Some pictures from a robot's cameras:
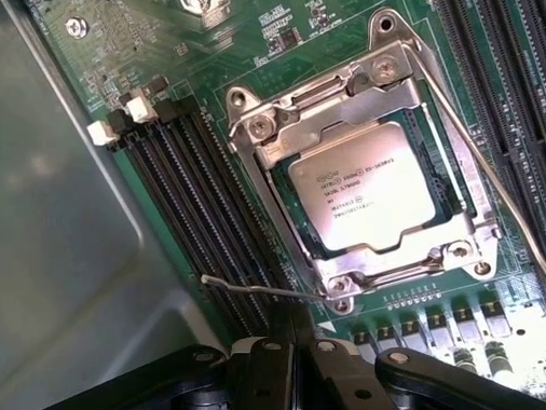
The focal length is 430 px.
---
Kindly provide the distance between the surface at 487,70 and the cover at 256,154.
approx 8.0 cm

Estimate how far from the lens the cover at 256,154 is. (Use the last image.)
Roughly 15.8 cm.

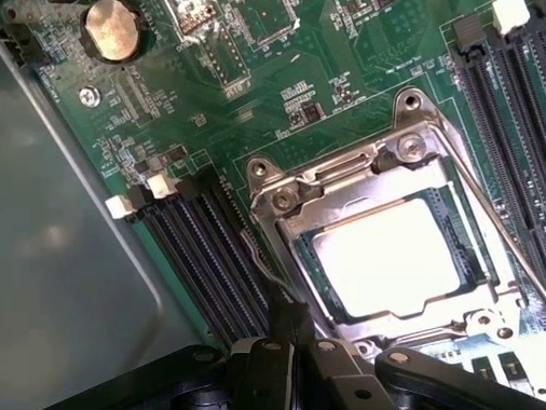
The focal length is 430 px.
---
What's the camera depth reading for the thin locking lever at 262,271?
Its depth is about 17.1 cm.

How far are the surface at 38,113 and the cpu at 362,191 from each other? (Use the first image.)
Straight line: 12.2 cm.

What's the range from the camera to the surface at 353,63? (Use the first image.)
13.8 cm or so.

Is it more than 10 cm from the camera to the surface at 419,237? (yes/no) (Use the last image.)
Yes

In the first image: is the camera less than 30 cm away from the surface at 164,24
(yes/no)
Yes

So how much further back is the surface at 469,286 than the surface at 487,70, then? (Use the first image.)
That's about 3.1 cm.

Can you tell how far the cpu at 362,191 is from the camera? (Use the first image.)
Its depth is about 15.1 cm.

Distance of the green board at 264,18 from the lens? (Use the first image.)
Estimated at 14.3 cm.

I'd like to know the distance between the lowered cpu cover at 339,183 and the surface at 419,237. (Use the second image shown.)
Around 3.2 cm.

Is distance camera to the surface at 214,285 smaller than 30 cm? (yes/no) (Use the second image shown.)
Yes

